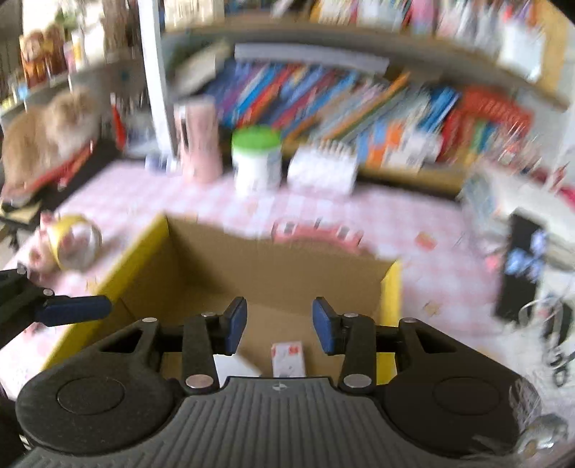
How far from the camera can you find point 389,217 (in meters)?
0.458

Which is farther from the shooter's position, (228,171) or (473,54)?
(228,171)

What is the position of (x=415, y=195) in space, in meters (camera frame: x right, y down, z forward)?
(0.294, -0.092, 0.514)

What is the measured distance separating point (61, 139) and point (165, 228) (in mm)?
597

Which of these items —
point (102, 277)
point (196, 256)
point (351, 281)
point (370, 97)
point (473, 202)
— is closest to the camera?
point (351, 281)

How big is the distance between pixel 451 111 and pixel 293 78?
358 mm

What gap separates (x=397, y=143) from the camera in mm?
486

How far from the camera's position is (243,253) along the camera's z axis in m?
0.265

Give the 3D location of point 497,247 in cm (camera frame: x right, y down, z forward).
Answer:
(36.3, 1.3, 33.5)

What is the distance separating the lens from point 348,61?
441 mm

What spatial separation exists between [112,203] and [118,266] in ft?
1.202

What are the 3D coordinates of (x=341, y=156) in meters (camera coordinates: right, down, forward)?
(0.127, -0.165, 0.507)

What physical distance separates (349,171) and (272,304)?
286 millimetres

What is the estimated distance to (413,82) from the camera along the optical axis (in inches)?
17.76

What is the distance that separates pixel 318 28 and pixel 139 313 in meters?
0.560

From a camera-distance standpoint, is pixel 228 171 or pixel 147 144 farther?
pixel 147 144

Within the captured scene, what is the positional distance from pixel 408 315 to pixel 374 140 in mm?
359

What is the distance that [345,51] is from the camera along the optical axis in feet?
1.523

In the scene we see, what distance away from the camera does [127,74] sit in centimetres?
74.2

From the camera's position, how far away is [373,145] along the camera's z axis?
50.5 centimetres

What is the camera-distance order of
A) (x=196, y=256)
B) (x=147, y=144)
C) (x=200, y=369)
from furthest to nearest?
(x=147, y=144) → (x=196, y=256) → (x=200, y=369)

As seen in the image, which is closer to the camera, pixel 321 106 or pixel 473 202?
pixel 473 202

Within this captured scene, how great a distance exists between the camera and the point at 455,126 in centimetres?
46.8
